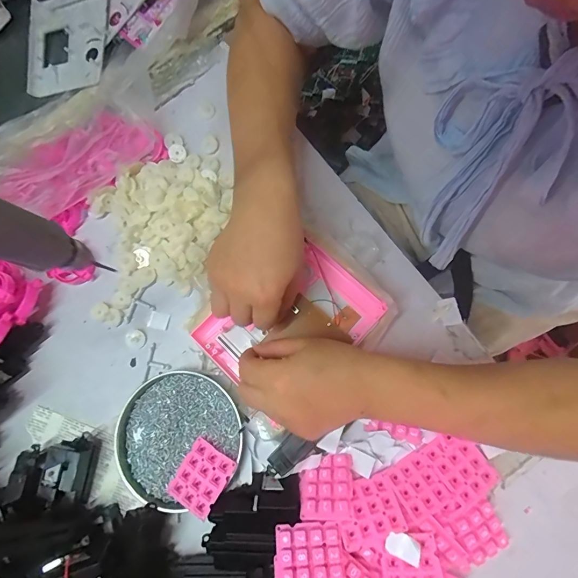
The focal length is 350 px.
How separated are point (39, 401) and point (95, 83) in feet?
1.366

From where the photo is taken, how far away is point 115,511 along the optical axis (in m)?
0.368

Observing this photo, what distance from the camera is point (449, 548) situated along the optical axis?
315 mm

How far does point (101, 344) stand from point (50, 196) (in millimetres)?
189

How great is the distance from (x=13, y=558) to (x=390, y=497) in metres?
0.344

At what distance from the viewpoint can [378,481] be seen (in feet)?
1.129

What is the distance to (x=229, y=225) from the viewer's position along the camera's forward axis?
0.999 ft

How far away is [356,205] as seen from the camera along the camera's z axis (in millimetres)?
423

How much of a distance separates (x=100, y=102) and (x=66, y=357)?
1.075ft

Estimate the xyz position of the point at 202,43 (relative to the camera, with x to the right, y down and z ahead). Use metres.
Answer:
(-0.119, -0.338, 0.478)

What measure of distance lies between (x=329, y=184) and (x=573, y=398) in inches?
12.35

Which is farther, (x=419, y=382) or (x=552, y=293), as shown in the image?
(x=552, y=293)

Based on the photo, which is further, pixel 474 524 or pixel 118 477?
pixel 118 477

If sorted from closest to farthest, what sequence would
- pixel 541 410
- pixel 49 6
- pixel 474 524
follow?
pixel 541 410, pixel 474 524, pixel 49 6

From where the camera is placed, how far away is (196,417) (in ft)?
1.245

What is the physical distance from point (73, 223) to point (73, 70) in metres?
0.225

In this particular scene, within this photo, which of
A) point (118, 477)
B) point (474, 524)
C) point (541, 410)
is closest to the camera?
point (541, 410)

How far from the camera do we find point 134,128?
0.440m

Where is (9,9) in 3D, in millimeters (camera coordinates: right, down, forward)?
(-411, -411, 512)

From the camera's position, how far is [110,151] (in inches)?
17.20

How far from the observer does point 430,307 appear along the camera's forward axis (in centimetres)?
39.0

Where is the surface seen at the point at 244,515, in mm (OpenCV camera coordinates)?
(-43, 219, 336)
